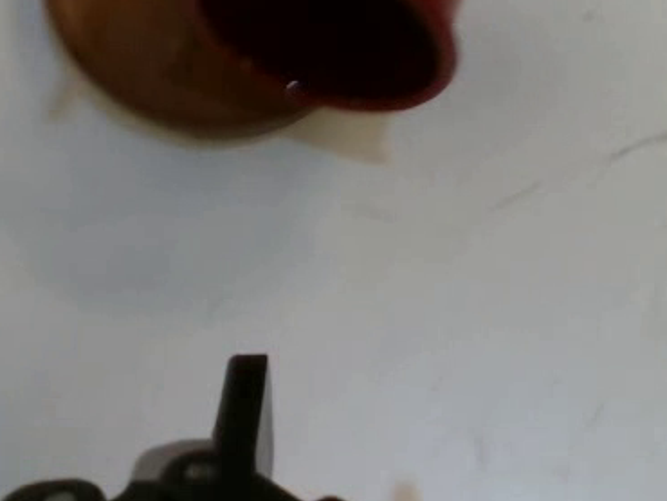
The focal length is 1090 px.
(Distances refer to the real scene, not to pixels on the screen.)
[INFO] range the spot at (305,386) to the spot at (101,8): 179 mm.
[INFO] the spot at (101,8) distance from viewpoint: 450 mm.
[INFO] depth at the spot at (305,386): 423 mm.
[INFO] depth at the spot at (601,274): 437 mm.
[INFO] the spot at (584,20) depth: 466 mm.
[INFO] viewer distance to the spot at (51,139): 447 mm.
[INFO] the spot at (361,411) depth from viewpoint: 421 mm.
